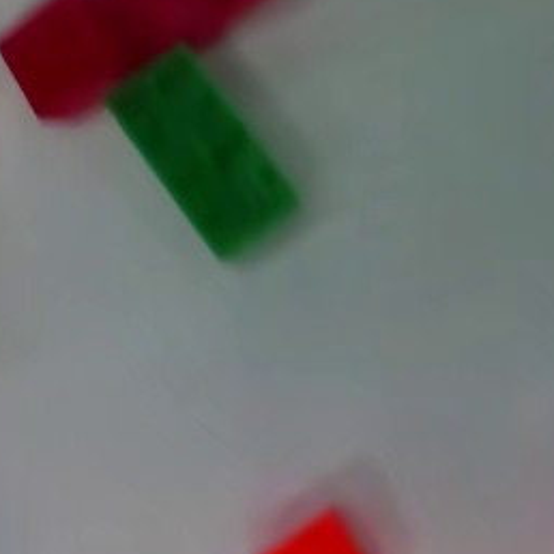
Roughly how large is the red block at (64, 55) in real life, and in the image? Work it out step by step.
Actual size ≈ 1.8 cm
Edges: (38, 9), (95, 108)
Size in pixels = sqrt((95 - 38)^2 + (108 - 9)^2) = 114 px
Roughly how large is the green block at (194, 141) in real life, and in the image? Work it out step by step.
Actual size ≈ 3.3 cm
Edges: (142, 71), (263, 233)
Size in pixels = sqrt((263 - 142)^2 + (233 - 71)^2) = 202 px
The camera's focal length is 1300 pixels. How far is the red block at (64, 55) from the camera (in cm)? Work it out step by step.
Distance from the camera = focal length * actual size / size in pixels = 1300 * 1.8 / 114 = 20.5 cm
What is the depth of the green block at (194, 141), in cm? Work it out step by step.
Distance from the camera = focal length * actual size / size in pixels = 1300 * 3.3 / 202 = 21.2 cm
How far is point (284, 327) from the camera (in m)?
0.211
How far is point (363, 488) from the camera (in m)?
0.207
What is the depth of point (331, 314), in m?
0.212
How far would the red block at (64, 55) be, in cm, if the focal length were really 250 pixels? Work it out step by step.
Distance from the camera = focal length * actual size / size in pixels = 250 * 1.8 / 114 = 3.9 cm
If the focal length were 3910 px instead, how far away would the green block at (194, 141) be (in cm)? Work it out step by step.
Distance from the camera = focal length * actual size / size in pixels = 3910 * 3.3 / 202 = 63.9 cm
